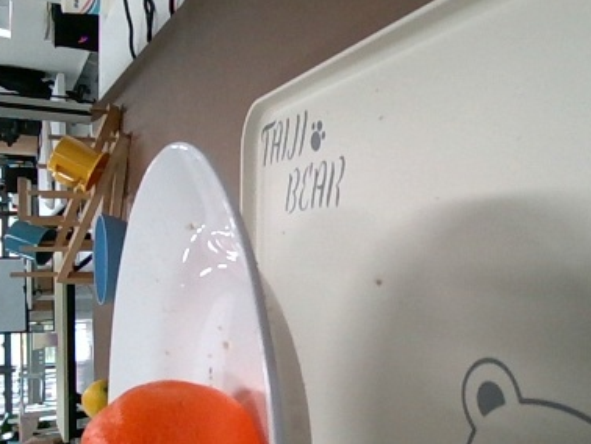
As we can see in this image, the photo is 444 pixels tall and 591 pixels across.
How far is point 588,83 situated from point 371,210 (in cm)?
14.5

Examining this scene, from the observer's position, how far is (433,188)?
0.934 feet

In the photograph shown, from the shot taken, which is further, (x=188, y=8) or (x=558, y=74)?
(x=188, y=8)

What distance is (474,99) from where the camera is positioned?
0.857 ft

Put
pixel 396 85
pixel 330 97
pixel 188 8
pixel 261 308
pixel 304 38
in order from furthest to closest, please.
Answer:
1. pixel 188 8
2. pixel 304 38
3. pixel 330 97
4. pixel 396 85
5. pixel 261 308

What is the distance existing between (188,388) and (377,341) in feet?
0.48

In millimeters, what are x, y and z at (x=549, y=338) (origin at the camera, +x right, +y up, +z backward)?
(95, -43, -217)

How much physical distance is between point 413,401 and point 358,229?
0.10m

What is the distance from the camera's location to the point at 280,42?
460 mm

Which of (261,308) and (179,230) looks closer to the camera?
(261,308)

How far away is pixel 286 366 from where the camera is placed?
6.37 inches

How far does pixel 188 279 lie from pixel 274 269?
0.621 feet

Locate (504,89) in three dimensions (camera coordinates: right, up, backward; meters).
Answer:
(0.085, 0.053, -0.246)

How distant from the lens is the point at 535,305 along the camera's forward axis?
0.23m

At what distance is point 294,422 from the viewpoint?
0.16 m

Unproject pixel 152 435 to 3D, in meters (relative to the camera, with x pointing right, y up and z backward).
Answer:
(-0.043, -0.065, -0.181)

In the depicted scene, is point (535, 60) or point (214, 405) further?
point (535, 60)

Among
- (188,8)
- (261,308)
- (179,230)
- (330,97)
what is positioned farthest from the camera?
(188,8)

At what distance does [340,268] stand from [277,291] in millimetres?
96

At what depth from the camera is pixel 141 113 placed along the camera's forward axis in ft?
3.03

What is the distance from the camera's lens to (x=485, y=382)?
0.25m

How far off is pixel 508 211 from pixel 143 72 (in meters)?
0.77

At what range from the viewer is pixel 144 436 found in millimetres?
180
